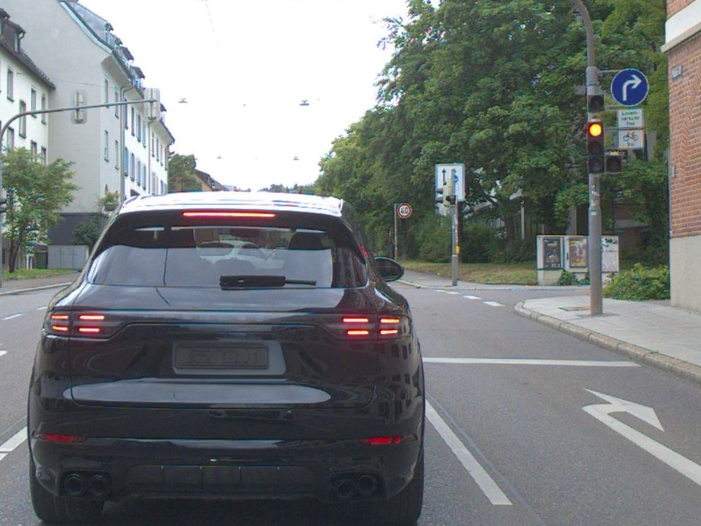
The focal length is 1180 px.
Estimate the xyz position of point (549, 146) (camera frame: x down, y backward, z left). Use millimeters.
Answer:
(-3851, -40852, -6874)

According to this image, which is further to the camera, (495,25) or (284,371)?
(495,25)

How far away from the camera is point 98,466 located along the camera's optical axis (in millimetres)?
5312

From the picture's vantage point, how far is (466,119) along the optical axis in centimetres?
4386

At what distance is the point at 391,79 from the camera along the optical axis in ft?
205

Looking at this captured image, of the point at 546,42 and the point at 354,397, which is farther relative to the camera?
the point at 546,42

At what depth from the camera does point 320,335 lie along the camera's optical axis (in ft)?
17.6

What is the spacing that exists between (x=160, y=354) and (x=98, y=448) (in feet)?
1.62

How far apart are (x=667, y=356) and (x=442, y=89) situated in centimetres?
3194

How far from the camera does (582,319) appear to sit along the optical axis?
61.8 ft

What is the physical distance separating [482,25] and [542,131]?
4.89 m

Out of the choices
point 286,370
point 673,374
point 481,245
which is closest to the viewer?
point 286,370

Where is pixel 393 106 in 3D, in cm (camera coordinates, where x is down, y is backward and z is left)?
(-694, -5476, -202)

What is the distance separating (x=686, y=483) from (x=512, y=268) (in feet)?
120

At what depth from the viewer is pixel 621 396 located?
36.5 feet

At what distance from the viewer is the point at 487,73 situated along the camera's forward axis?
43759 mm

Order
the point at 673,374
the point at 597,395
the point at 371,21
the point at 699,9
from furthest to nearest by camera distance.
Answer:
the point at 371,21 → the point at 699,9 → the point at 673,374 → the point at 597,395

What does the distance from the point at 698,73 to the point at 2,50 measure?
143ft

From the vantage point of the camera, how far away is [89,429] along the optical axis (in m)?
5.29

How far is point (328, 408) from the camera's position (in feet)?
17.6

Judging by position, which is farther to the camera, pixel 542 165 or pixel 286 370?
pixel 542 165

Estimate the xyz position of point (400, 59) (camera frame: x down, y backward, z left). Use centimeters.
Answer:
(-887, -5382, -229)

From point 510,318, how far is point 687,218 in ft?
11.0
